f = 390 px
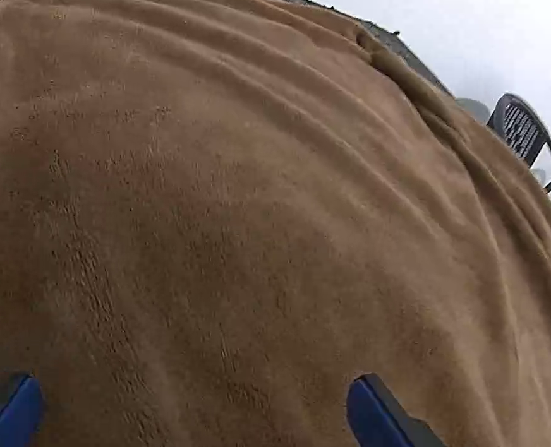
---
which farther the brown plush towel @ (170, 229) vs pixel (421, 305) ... Pixel (421, 305)
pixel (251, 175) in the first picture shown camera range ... 173 mm
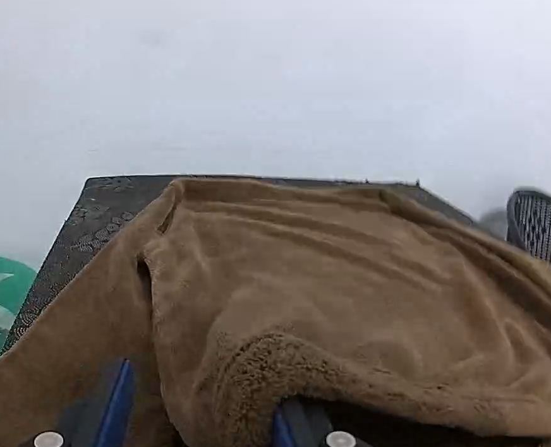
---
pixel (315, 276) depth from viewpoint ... 383 mm
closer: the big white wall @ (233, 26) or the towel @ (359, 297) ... The towel
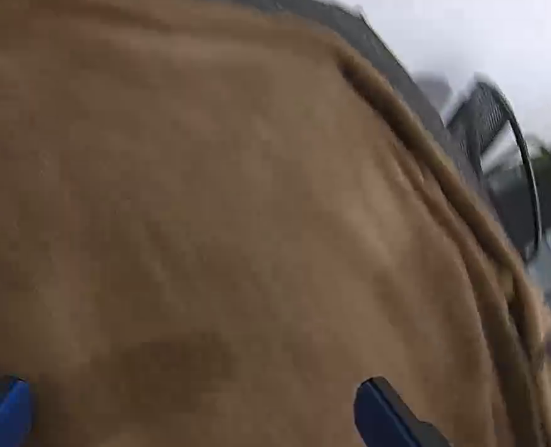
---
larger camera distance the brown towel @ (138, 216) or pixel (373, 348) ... Pixel (373, 348)
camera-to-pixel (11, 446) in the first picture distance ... 65 mm
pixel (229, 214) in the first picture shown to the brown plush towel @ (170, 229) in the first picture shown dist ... 25 mm
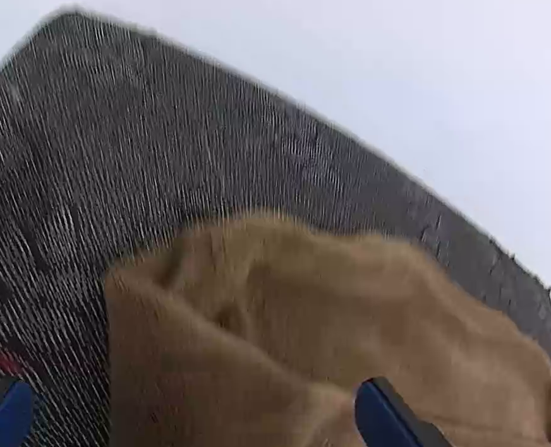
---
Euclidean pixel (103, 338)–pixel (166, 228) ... 67 mm
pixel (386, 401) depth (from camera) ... 94 mm
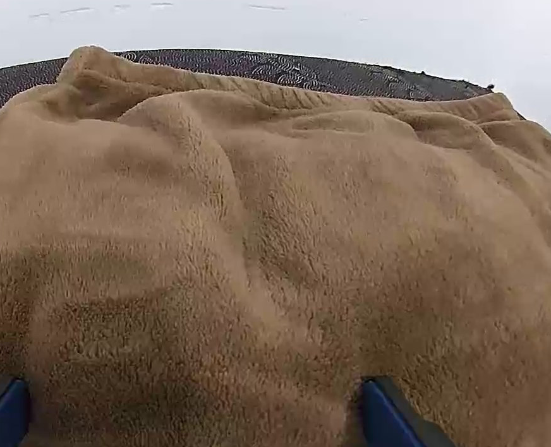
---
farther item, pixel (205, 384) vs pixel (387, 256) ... Pixel (387, 256)
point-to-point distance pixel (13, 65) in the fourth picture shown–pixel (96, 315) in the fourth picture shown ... 178 mm
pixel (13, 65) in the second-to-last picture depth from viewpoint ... 192 mm
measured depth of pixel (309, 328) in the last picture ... 135 mm
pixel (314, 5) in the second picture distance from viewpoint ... 704 mm
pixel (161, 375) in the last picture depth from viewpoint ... 115 mm
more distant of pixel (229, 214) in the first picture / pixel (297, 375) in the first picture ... Pixel (229, 214) in the first picture
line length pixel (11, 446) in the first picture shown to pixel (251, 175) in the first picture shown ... 141 mm
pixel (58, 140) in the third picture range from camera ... 143 mm
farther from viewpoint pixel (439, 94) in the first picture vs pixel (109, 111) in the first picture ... Pixel (439, 94) in the first picture
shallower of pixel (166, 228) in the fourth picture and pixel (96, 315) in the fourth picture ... Pixel (96, 315) in the fourth picture
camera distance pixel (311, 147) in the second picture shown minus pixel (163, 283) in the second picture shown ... 504 mm
